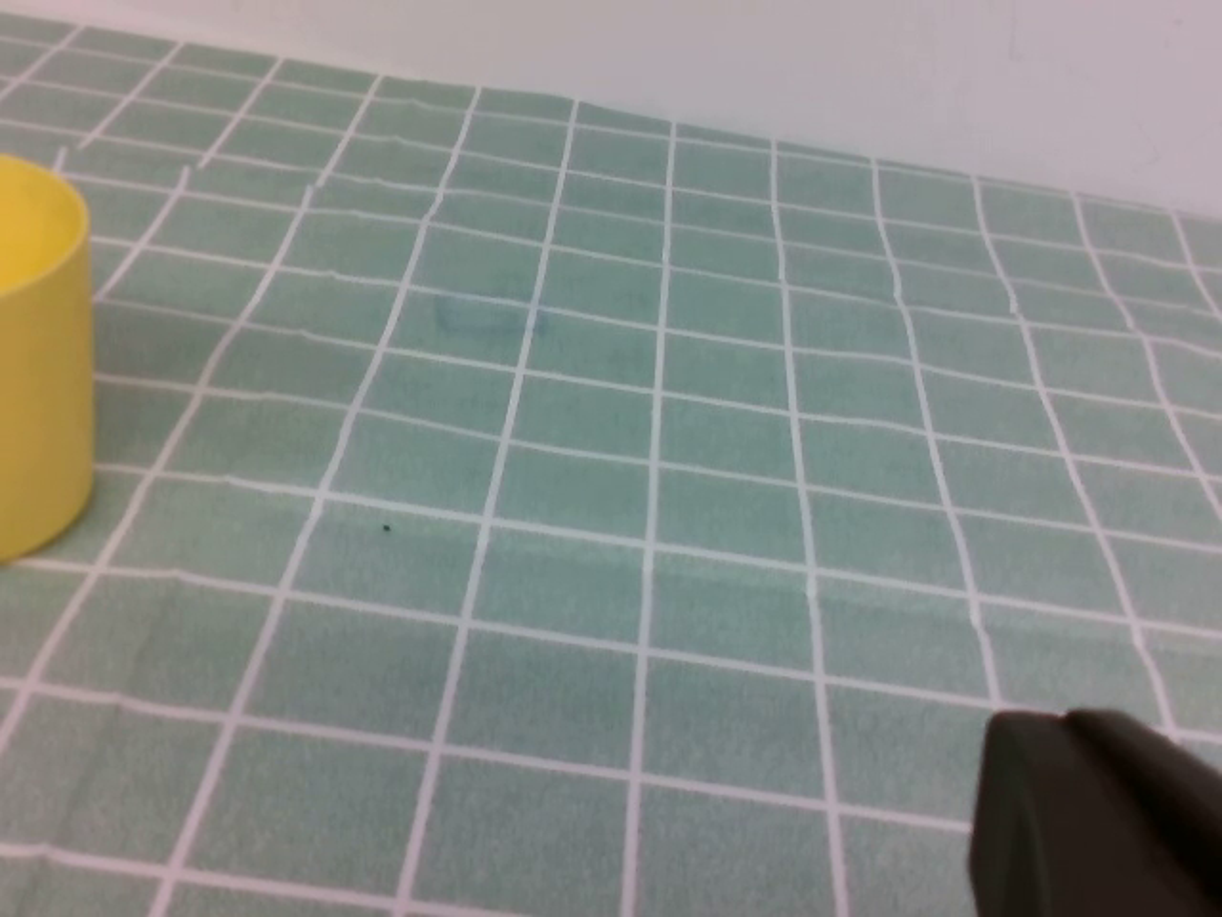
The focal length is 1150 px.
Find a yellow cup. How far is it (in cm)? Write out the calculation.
Position in the image: (39, 362)
Edge pixels: (47, 170), (47, 543)
Span in the image = 543 − 170 = 373 px
Actual span ≈ 9.5 cm
Depth = focal length × actual span / span in the image = 1150 × 9.5 / 373 = 29.3 cm
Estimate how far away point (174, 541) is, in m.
0.316
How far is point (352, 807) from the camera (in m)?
0.263
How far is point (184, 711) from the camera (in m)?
0.276
